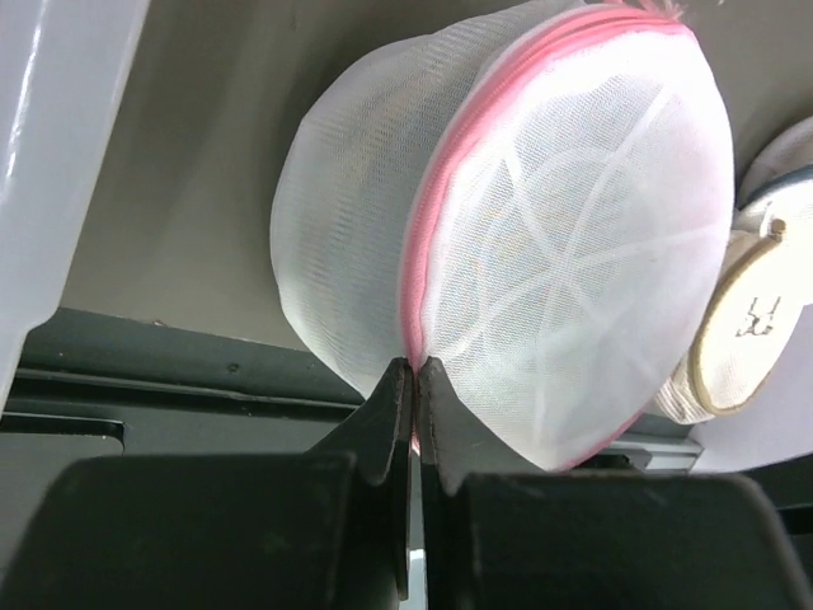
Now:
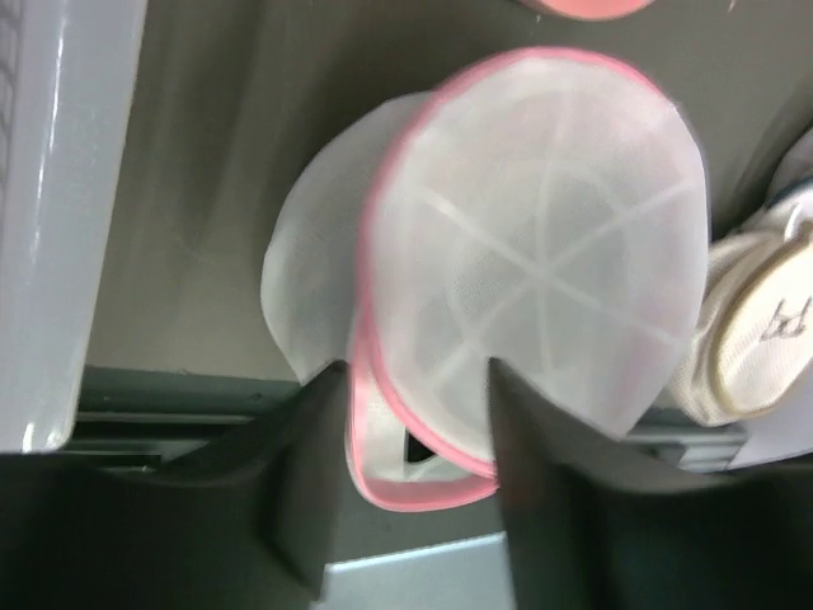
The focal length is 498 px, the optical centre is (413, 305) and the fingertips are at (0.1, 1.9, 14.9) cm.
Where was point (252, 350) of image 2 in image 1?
[240, 307]
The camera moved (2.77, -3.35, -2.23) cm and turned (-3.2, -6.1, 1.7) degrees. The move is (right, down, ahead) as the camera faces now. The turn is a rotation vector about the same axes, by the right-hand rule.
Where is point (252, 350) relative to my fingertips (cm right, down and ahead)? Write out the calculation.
In image 1: (240, 307)
Lens distortion: small
With the camera's turn undone = (240, 307) rotated by (3.2, 6.1, -1.7) degrees = (297, 284)
Parallax in y = 284 - 350 = -66 px
Pixels from centre = 284 - 305 = -21 px
Depth = (focal length × move down - pixels from centre × move ahead) / parallax = (498 × (-3.35) - (-21) × (-2.23)) / (-66) = (-1668.3 - 46.83) / (-66) = -1715.13 / (-66) = 26.0 cm
Right of the camera = (x - centre x) × depth / focal length = (252 - 413) × 26.0 / 498 = -8.4 cm
Down from the camera = (y - centre y) × depth / focal length = (350 - 305) × 26.0 / 498 = 2.3 cm
From the fingertips = (right, down, depth) - fingertips = (-8.4, 2.3, 26.0) - (0.1, 1.9, 14.9) = (-8.5, 0.4, 11.1) cm
Would the fingertips close on that exact spot? no
